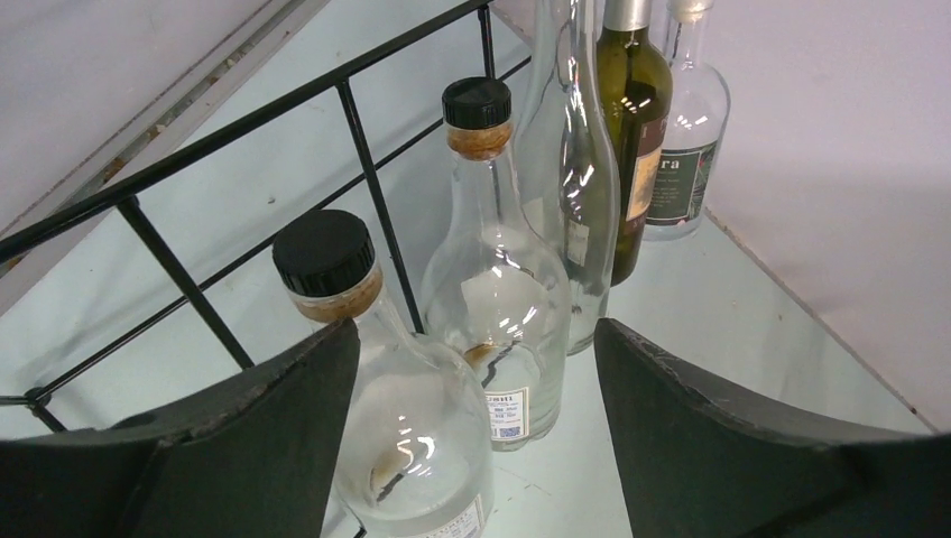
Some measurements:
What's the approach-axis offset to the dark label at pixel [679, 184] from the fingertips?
Approx. 23.9 centimetres
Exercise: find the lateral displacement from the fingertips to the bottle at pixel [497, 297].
1.3 centimetres right
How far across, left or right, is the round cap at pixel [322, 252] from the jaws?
4.2 centimetres left
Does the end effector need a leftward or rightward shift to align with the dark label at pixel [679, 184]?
Right
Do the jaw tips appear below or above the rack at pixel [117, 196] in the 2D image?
Below
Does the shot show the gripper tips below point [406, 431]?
Nope
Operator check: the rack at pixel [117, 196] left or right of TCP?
Left
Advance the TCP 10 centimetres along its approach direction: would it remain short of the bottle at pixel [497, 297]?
Nope
